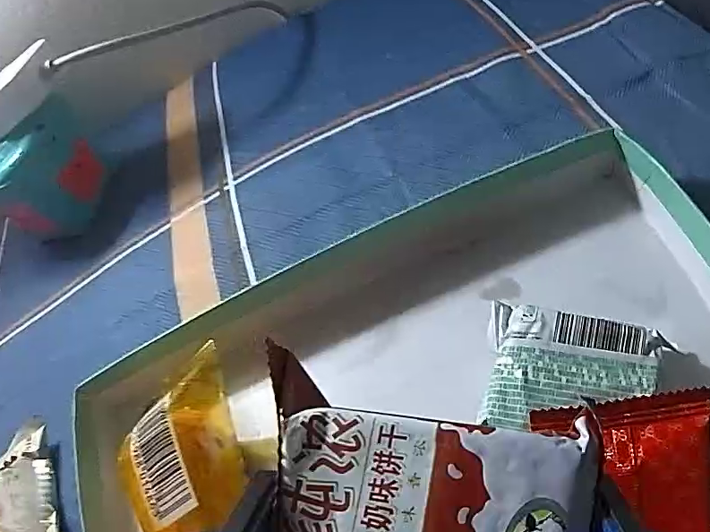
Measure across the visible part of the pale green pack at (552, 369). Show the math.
Physical span ≈ 5.8 cm
Edges: (494, 362), (657, 384)
Apparent span = √((657 − 494)² + (384 − 362)²) = 164 px
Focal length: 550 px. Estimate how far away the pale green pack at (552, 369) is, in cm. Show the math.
Distance = focal length × physical span / apparent span = 550 × 5.8 / 164 = 19.5 cm
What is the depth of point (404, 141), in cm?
28.8
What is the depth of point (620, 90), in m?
0.271
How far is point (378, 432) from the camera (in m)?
0.108
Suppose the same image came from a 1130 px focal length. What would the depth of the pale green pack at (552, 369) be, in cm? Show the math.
Distance = focal length × physical span / apparent span = 1130 × 5.8 / 164 = 40.0 cm
